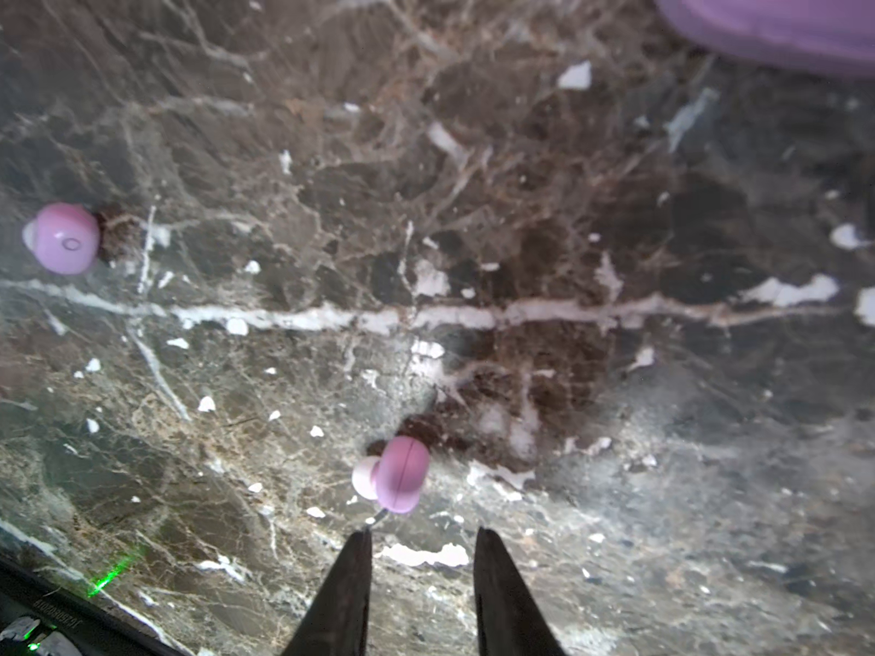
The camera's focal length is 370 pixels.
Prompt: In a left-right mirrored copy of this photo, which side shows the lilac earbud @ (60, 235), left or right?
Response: Right

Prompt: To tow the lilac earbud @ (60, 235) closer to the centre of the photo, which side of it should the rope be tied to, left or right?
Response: Right

